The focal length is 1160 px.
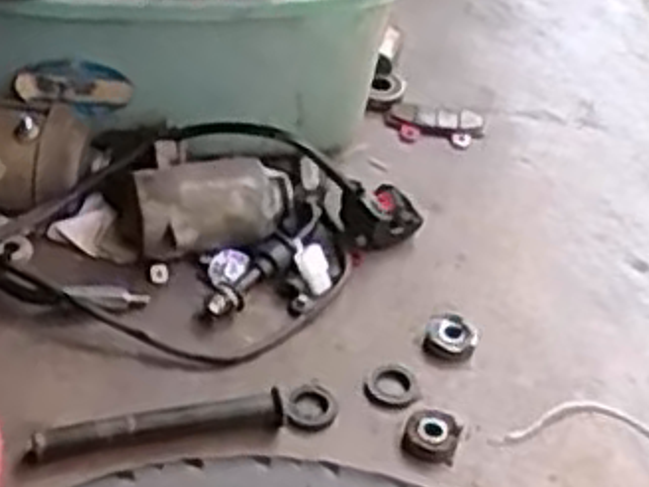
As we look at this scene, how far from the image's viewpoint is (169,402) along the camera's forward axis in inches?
26.71

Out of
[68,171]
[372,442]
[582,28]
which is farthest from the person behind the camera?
[582,28]

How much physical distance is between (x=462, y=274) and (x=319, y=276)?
0.10 meters

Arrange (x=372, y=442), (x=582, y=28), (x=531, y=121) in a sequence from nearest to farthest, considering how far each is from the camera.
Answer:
(x=372, y=442) → (x=531, y=121) → (x=582, y=28)

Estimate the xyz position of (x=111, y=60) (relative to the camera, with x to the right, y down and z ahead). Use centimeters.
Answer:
(-14.2, -12.2, 76.7)

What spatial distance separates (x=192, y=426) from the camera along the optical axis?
2.202ft

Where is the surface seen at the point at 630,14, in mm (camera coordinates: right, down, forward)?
(271, -204, 1047)

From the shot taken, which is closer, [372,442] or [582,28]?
[372,442]

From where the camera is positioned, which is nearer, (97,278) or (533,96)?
(97,278)

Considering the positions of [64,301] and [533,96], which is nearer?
[64,301]

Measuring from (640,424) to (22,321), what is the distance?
38.9cm

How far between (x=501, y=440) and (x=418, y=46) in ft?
1.49

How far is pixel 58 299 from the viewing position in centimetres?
73.0

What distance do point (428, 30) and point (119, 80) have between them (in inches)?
14.24

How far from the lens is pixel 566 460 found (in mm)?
694

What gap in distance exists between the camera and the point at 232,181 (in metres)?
0.75

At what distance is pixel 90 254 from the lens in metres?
0.78

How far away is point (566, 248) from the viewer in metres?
0.83

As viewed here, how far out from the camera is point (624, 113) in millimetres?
956

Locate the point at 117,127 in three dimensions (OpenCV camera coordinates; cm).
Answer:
(-14.5, -8.1, 80.4)

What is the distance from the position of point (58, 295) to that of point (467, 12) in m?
0.49

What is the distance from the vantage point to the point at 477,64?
1023 mm

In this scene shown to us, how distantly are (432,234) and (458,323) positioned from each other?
0.10 meters
